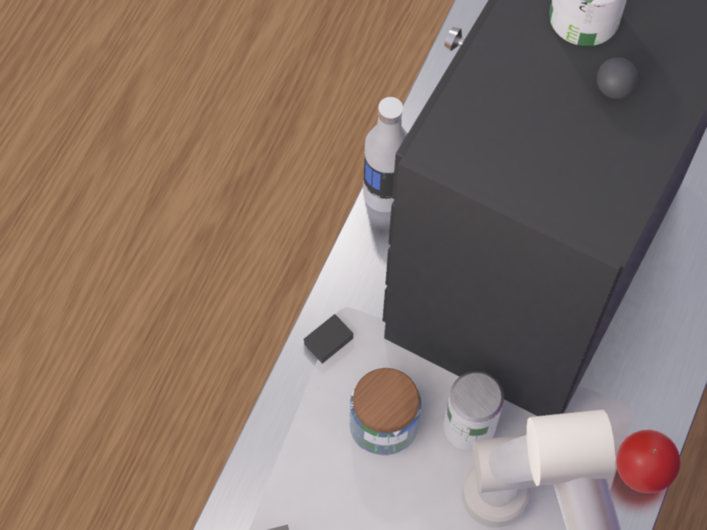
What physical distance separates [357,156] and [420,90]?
0.866 m

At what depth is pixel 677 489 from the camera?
2802mm

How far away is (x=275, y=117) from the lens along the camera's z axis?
10.194 ft

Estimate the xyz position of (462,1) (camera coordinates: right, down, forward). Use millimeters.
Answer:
(159, -384, 2276)

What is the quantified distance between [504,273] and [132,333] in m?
1.344

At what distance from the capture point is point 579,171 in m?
1.612

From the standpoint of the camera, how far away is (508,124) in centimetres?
163.4

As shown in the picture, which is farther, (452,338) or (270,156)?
(270,156)

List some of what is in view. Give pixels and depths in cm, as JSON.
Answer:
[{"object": "jar", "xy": [384, 411], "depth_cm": 190.6}, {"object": "bottle", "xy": [383, 154], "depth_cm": 199.7}]

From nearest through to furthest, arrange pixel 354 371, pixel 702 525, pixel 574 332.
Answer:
pixel 574 332 → pixel 354 371 → pixel 702 525

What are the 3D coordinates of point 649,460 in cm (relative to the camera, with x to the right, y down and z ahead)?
(36.3, 24.0, 191.6)

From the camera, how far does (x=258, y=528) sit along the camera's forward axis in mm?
1948

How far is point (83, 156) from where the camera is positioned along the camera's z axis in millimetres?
3065

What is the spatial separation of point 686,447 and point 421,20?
1.023 metres

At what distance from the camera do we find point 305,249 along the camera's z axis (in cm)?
298.8

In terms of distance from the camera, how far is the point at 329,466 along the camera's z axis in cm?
198.2

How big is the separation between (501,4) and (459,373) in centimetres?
53.7

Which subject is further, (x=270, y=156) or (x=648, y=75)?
(x=270, y=156)
